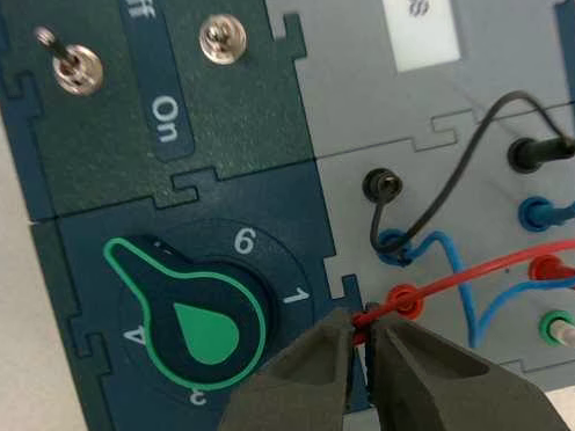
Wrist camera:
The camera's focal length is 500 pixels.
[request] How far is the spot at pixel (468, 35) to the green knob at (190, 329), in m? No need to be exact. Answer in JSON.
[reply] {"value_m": 0.14}
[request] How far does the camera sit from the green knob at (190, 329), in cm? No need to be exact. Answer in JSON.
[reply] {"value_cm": 17}
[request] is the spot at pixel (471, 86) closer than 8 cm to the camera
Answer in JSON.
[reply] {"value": false}
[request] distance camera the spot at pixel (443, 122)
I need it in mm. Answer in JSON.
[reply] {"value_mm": 180}
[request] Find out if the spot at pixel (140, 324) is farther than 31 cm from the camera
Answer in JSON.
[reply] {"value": false}
